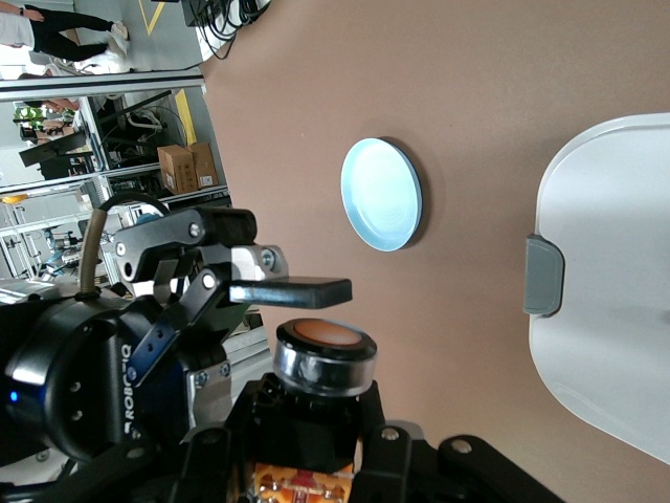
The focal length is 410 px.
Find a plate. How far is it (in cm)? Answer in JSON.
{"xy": [380, 180], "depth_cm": 65.5}
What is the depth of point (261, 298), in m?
0.156
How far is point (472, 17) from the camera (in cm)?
46.3
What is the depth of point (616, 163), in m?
0.254
